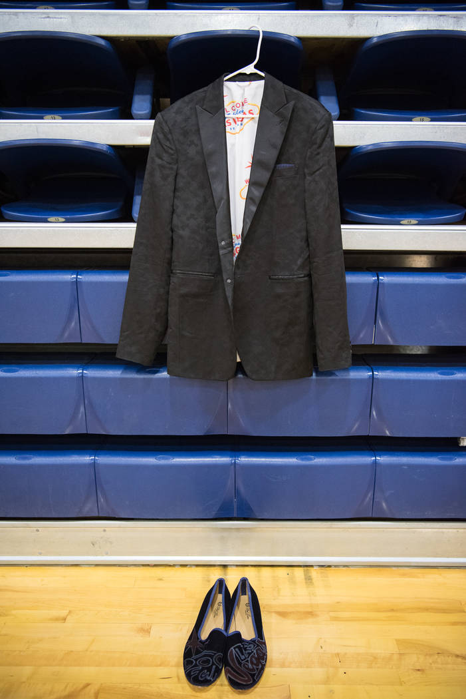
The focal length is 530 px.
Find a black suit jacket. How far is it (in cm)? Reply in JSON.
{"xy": [269, 253], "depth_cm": 125.3}
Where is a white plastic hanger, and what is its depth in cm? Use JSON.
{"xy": [250, 65], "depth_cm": 118.0}
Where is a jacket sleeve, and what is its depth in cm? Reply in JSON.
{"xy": [326, 250], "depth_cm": 124.1}
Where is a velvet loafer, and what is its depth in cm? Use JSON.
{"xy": [244, 639], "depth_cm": 128.5}
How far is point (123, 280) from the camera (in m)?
1.311
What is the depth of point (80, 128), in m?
1.271
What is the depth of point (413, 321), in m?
1.343
